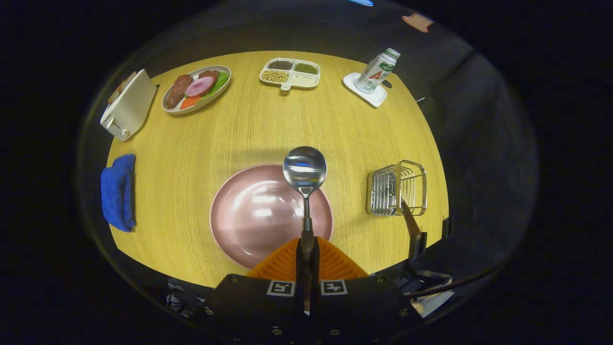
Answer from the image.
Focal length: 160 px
Guess how far the surface at <256, 275> is from the lens. Measure in meters. Round it. Reply in plain English.
Maybe 0.08 m.
Which one's nearer, the surface at <380, 234> or the brown-handled utensil at <411, 223>? Reply in plain English.
The brown-handled utensil at <411, 223>, by the look of it.
How far is the divided dish at <289, 74> from where the picture was taken in meters? Round it. Reply in plain English.
It's 0.31 m away.
Could you tell me how far apart the surface at <194, 268> and the pink plate at <254, 215> really are in meters? Round it. Reply in plain English.
I get 0.18 m.
Quick one: depth of the white coaster at <371, 96> in meters? Round it. Reply in plain English.
It's roughly 0.36 m from the lens.
Of the metal spoon at <304, 168> and the pink plate at <254, 215>, which one is farther from the camera? Reply in plain English.
The pink plate is further.
What depth would a depth sensor at the camera report for the yellow table at <249, 134> in meters? Round it. Reply in plain English.
Approximately 0.26 m.
